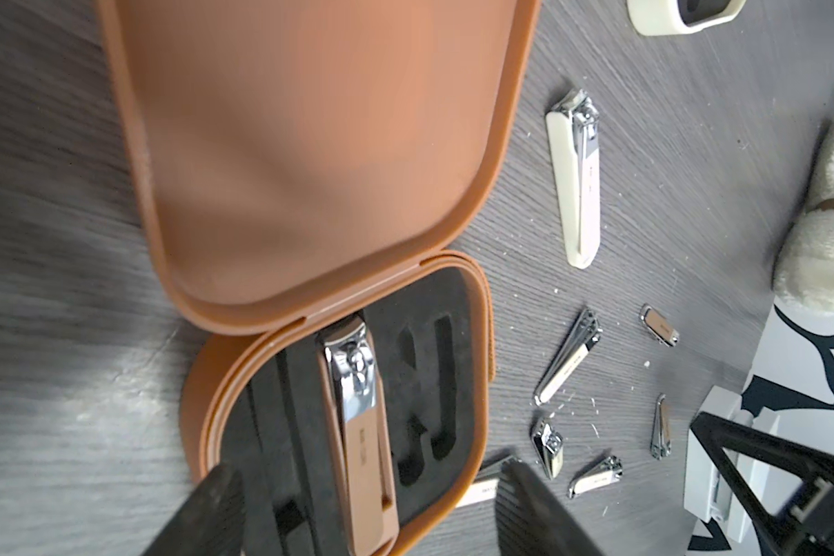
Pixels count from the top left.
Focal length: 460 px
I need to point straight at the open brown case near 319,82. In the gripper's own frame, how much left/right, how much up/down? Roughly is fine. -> left 1 centimetre, up 7 centimetres
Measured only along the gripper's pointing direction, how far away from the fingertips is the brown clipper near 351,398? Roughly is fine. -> 4 centimetres
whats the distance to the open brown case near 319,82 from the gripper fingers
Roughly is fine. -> 8 centimetres
